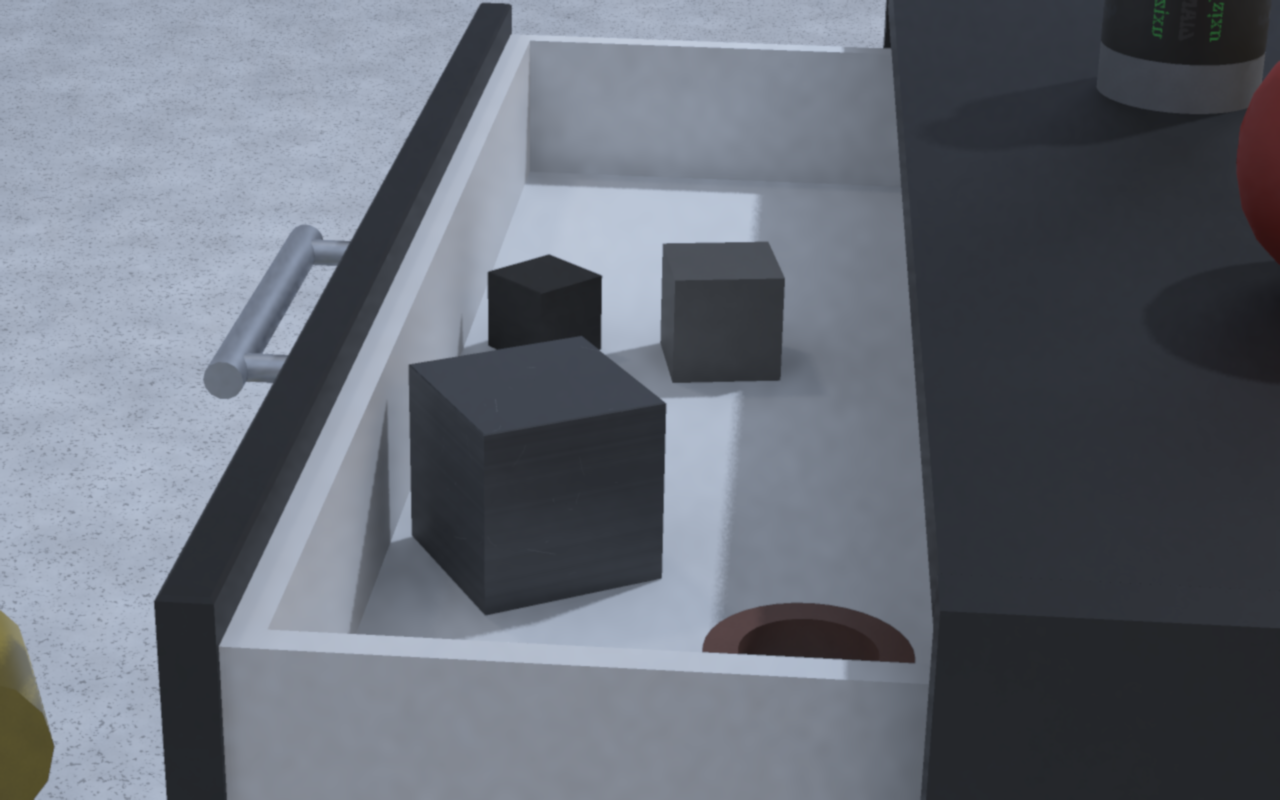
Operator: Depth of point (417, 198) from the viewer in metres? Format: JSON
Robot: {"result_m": 0.723}
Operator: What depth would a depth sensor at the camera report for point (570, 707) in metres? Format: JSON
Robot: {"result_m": 0.493}
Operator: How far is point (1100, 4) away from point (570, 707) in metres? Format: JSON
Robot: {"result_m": 0.465}
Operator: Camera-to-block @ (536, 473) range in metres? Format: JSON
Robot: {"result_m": 0.607}
